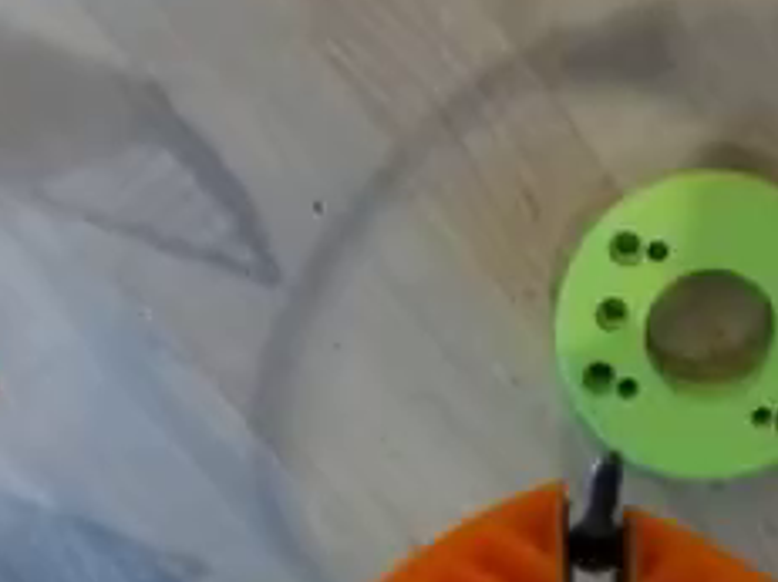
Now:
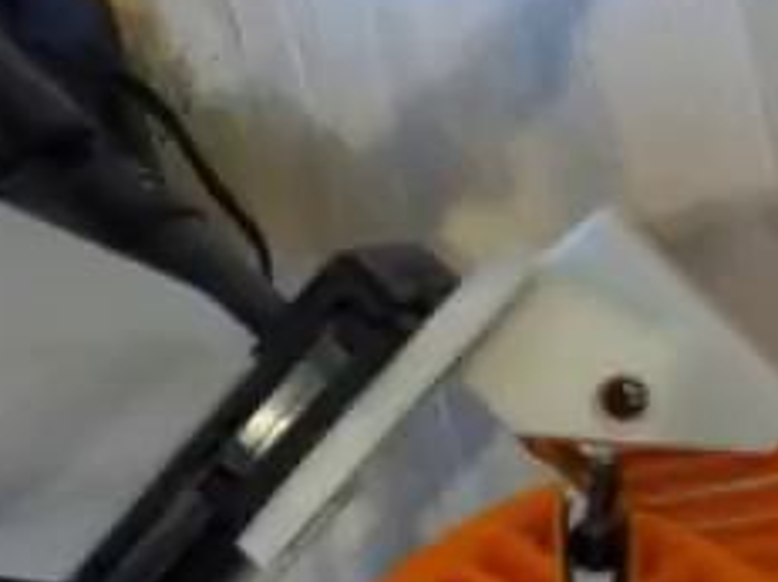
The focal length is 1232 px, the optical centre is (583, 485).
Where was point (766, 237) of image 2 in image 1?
[58, 5]
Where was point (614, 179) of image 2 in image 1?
out of view
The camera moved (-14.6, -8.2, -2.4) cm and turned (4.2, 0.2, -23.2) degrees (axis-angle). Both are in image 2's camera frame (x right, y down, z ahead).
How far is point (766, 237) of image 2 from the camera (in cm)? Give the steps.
Same point in image 1: (58, 5)
Lens distortion: small
Corrected for the turn = (58, 5) rotated by (-4.2, -0.2, 23.2) degrees = (276, -58)
Parallax in x = 276 − 766 = -490 px
Pixels from centre = 276 − 583 = -307 px
Depth = (focal length × move right − pixels from centre × move ahead) / parallax = (1232 × (-14.6) − (-307) × (-2.4)) / (-490) = (-17987.2 − 736.8) / (-490) = -18724 / (-490) = 38.2 cm
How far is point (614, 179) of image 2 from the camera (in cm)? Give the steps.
Same point in image 1: out of view, so can't triangulate
Depth by eye ≈ 38.6 cm
